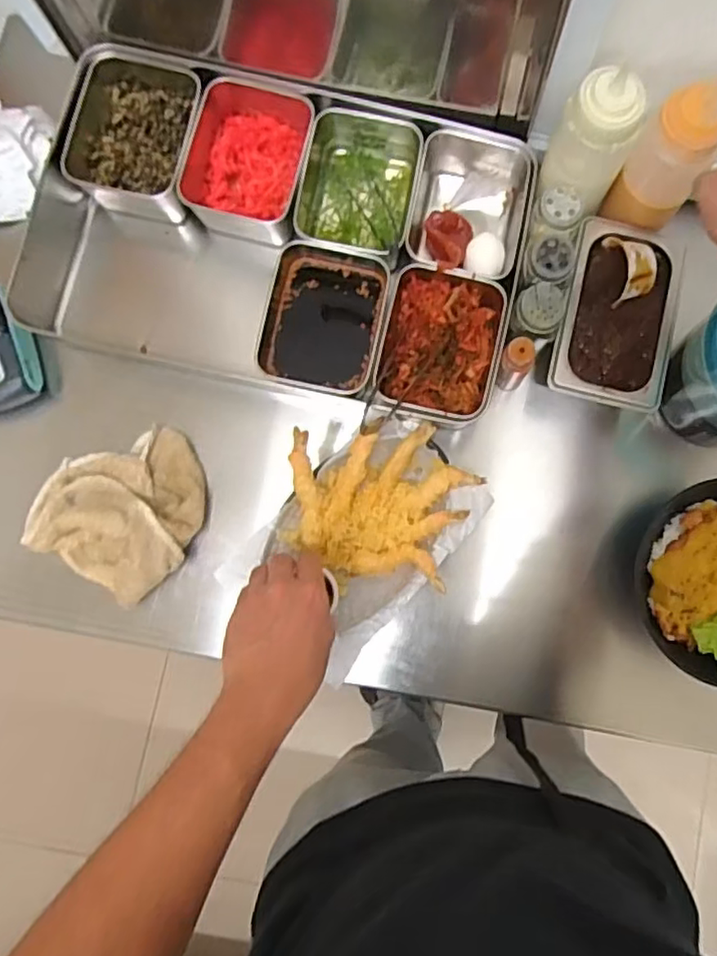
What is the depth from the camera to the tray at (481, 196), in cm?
63.1
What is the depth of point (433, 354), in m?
0.57
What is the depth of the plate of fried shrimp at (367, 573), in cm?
57.4
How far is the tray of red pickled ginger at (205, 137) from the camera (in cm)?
61.5
